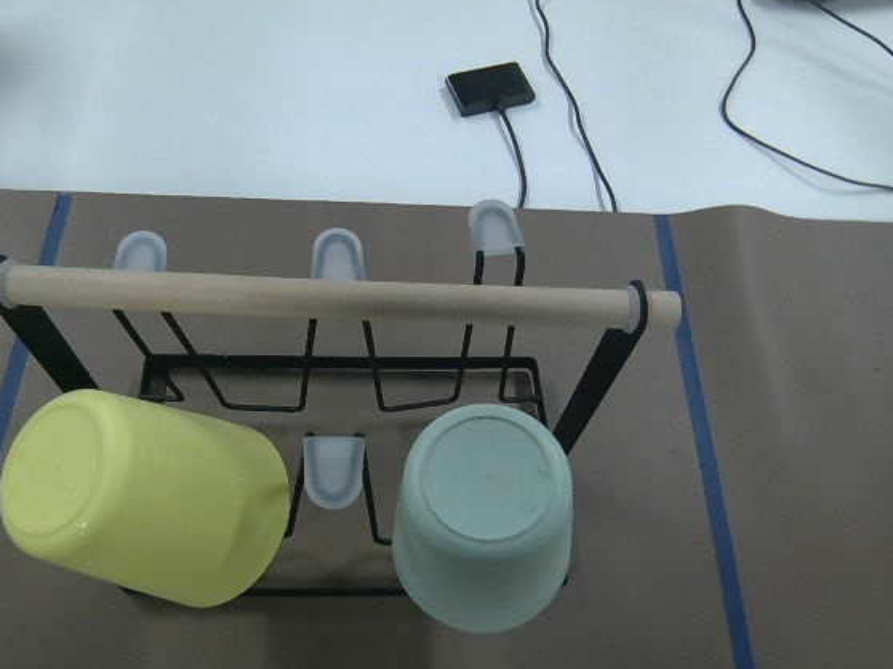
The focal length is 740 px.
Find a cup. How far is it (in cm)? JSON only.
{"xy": [138, 495], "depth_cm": 24.2}
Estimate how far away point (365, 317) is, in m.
0.265
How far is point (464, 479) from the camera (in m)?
0.254
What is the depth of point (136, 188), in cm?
62.8
